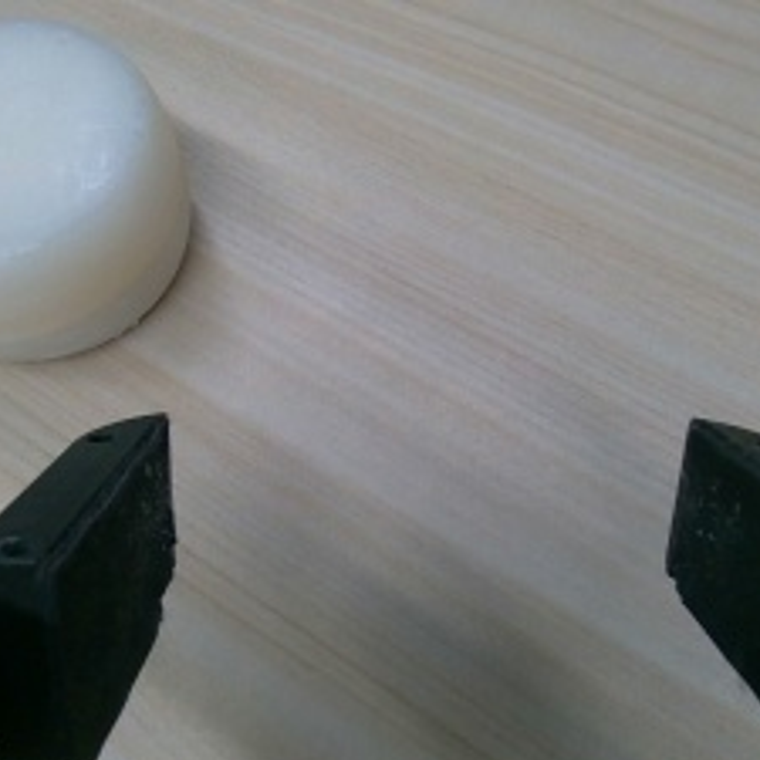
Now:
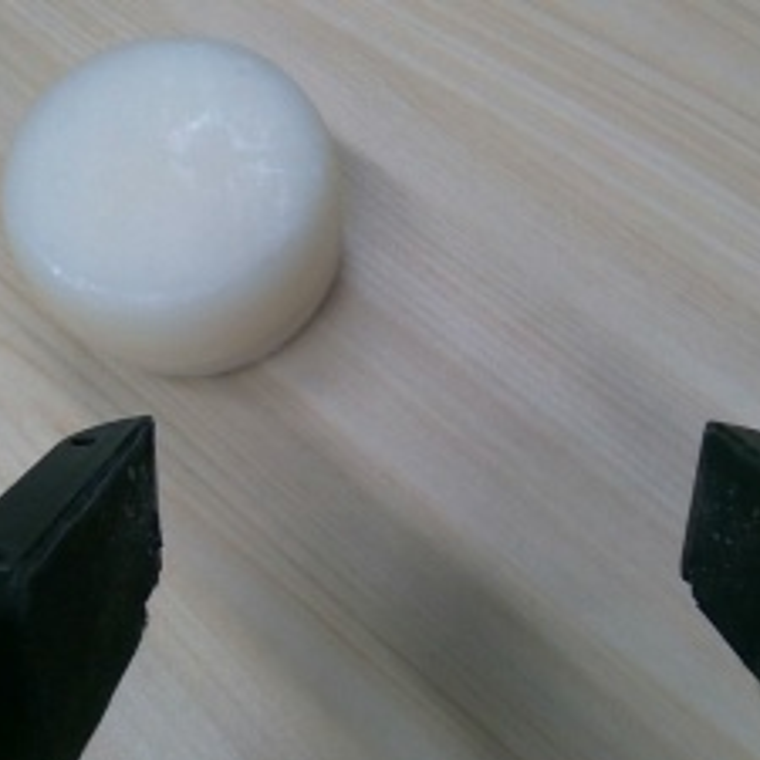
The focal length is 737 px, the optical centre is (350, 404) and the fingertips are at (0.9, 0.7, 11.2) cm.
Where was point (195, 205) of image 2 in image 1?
[15, 166]
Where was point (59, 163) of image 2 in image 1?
out of view
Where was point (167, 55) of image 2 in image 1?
out of view
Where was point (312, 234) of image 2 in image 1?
[140, 185]
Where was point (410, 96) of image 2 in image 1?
[253, 76]
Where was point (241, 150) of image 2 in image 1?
[62, 111]
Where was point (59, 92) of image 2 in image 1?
out of view
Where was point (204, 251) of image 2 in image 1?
[26, 209]
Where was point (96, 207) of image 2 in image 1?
out of view
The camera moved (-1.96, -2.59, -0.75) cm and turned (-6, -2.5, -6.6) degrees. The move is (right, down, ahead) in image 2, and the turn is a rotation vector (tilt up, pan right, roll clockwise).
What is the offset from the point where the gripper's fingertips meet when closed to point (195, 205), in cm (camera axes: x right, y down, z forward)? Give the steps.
Match in image 1: (15, 166)
Lens distortion: small
Without the rotation = (15, 166) rotated by (6, 2.5, 6.6) degrees = (74, 46)
Disparity in y = 46 - 205 = -159 px
Pixels from centre = 46 - 404 = -358 px
Depth = (focal length * move down - pixels from centre * move ahead) / disparity = (737 * (-2.59) - (-358) * (-0.75)) / (-159) = (-1908.83 - 268.5) / (-159) = -2177.33 / (-159) = 13.7 cm
Right of the camera = (x - centre x) * depth / focal length = (195 - 350) * 13.7 / 737 = -2.9 cm
Down from the camera = (y - centre y) * depth / focal length = (205 - 404) * 13.7 / 737 = -3.7 cm
From the fingertips = (right, down, depth) - fingertips = (-2.9, -3.7, 13.7) - (0.9, 0.7, 11.2) = (-3.8, -4.4, 2.5) cm
If I closed now, would that point be between the fingertips? no
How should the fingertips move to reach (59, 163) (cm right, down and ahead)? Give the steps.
Match in image 1: out of view, so can't triangulate
Depth by eye: about 13.9 cm
Right of the camera = (x - centre x) * depth / focal length = (59 - 350) * 13.9 / 737 = -5.5 cm
Down from the camera = (y - centre y) * depth / focal length = (163 - 404) * 13.9 / 737 = -4.5 cm
From the fingertips = (right, down, depth) - fingertips = (-5.5, -4.5, 13.9) - (0.9, 0.7, 11.2) = (-6.4, -5.2, 2.7) cm
If I closed now, would that point be between the fingertips? no
